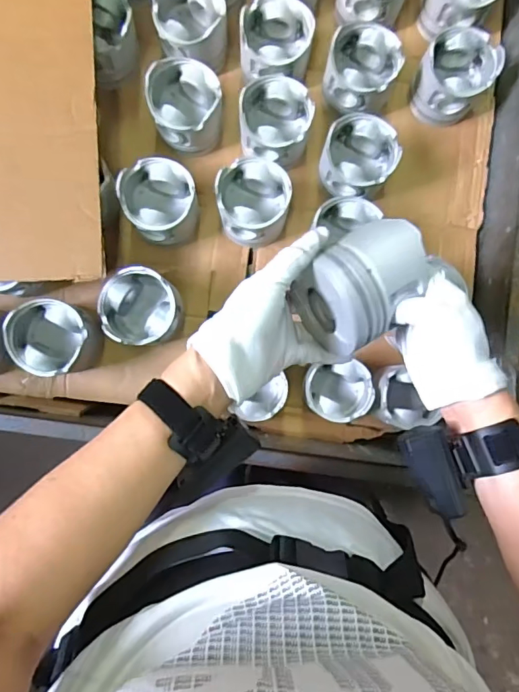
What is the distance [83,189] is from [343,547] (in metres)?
0.47

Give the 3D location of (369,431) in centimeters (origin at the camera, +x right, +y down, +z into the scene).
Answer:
(16.8, 13.0, 74.9)

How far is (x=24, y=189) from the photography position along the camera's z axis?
57.9 centimetres

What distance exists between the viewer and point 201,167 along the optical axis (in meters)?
0.69

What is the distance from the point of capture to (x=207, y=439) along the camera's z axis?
1.174 ft

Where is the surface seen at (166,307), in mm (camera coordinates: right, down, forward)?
(-114, -47, 604)

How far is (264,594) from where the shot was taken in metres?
0.30

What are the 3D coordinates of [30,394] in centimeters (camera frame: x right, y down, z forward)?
(-31.1, 6.5, 66.9)

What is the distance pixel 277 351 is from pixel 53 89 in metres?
0.43

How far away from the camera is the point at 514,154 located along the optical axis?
623mm

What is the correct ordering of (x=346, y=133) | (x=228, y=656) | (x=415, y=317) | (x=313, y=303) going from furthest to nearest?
(x=346, y=133) > (x=313, y=303) > (x=415, y=317) > (x=228, y=656)

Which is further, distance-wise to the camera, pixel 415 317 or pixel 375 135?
pixel 375 135

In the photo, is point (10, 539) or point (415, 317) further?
point (415, 317)

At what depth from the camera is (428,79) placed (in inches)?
24.84

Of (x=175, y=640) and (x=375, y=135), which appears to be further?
(x=375, y=135)

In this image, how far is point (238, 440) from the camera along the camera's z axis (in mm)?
394

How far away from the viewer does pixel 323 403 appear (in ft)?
2.27

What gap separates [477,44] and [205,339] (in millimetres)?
559

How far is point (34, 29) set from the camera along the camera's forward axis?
573 millimetres

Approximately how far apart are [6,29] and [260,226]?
0.37 meters

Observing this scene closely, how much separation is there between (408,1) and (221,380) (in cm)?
64.4

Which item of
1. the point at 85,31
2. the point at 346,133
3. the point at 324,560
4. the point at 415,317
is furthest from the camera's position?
the point at 346,133

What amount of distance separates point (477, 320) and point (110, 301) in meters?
0.41
